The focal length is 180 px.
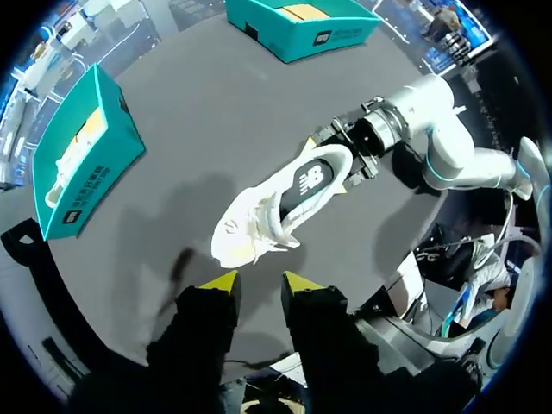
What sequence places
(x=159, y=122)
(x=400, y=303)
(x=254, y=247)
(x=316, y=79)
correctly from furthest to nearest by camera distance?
(x=400, y=303) → (x=316, y=79) → (x=159, y=122) → (x=254, y=247)

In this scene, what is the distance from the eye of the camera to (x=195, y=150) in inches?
13.55

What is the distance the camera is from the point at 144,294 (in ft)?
1.078

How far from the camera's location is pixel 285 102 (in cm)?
36.1

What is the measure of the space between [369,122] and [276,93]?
0.232 metres

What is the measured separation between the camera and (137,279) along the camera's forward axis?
1.076ft

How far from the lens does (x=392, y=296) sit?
2.044 feet

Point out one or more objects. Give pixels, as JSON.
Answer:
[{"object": "shoe", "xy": [277, 202]}]

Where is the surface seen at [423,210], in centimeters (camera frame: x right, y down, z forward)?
(45.3, 1.1, 39.5)

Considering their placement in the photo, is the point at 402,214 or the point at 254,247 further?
the point at 402,214

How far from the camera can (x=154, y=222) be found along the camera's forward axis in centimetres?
33.5

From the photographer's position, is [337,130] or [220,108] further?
[220,108]

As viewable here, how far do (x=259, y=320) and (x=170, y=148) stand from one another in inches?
16.78

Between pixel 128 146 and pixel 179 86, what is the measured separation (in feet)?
0.639

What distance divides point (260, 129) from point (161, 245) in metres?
0.323

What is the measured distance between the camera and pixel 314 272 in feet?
1.198

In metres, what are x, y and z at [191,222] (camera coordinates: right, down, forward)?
(-0.158, 0.031, 0.343)

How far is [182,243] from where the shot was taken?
34.1cm
